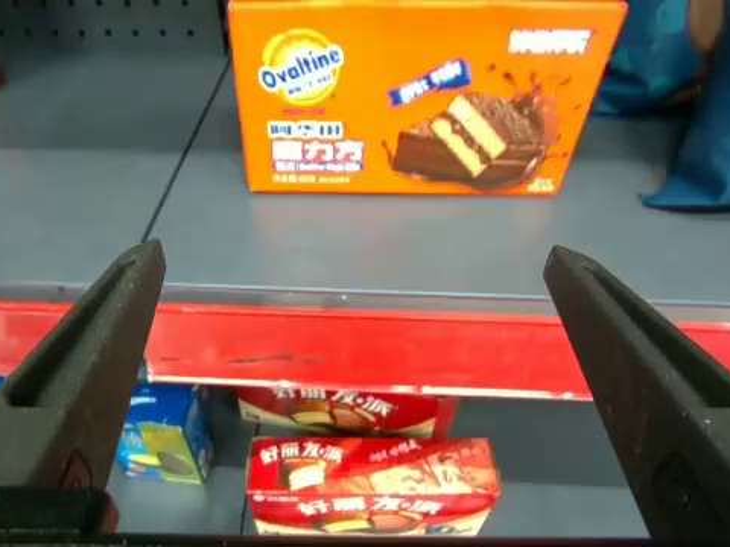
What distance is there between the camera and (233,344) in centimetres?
23.6

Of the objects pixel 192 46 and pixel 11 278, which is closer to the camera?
pixel 11 278

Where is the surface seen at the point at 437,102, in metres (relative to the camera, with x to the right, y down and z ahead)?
(0.034, -0.083, 0.245)

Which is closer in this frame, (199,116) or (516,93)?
(516,93)

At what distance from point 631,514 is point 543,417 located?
15.2 centimetres

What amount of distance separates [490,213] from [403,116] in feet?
0.244

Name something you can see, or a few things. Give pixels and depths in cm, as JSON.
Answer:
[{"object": "orange cake box", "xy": [423, 91], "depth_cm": 24.0}]

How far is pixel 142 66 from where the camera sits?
0.395 metres

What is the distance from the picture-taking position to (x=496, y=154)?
271 mm

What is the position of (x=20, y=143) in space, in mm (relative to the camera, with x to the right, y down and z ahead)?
(-227, -86, 308)

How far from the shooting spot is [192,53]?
41.4 centimetres

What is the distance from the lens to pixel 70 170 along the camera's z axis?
0.948ft

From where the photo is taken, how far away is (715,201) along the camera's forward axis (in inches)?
11.24

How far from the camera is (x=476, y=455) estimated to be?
0.583 m

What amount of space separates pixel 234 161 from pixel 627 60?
27.0 cm

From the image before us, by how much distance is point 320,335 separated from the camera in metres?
0.235

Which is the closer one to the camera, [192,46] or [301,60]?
[301,60]

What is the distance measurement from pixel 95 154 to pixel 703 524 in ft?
1.101
